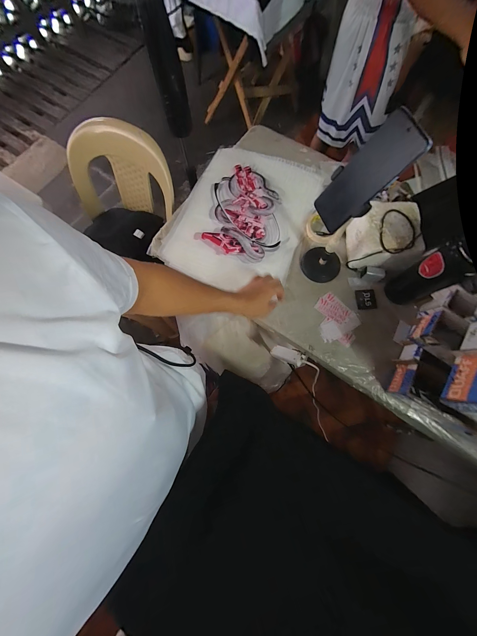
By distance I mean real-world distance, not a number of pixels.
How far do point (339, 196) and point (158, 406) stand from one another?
1.377ft

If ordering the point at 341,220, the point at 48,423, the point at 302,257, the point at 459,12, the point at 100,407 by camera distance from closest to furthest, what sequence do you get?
the point at 48,423 → the point at 100,407 → the point at 341,220 → the point at 302,257 → the point at 459,12

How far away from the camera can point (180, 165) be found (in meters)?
1.858

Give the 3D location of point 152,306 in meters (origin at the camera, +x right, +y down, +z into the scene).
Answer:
(-0.144, -0.020, 0.387)

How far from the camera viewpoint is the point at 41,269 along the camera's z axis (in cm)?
13.7

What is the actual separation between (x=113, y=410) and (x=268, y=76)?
2.828 m

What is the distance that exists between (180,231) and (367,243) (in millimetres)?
518

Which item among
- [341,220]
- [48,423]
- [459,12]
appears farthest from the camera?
[459,12]

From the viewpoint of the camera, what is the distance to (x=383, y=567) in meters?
0.424

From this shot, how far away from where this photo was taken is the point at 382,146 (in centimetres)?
32.9

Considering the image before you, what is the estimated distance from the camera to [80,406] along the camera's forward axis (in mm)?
145

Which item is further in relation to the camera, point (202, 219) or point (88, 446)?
point (202, 219)

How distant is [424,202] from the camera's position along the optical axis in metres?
1.055

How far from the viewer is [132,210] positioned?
0.982 m

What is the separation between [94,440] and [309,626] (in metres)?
0.532

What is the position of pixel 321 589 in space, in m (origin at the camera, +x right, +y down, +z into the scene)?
(0.150, 0.493, 0.417)

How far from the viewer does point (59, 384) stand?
0.136 m

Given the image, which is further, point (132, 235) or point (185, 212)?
point (132, 235)

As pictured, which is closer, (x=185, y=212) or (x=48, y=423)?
(x=48, y=423)

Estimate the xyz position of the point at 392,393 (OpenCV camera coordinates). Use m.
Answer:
(0.373, 0.184, 0.557)

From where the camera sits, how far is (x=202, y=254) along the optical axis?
668 mm

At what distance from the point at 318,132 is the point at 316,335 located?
1.104 m

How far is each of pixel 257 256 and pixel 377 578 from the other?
72.8 centimetres
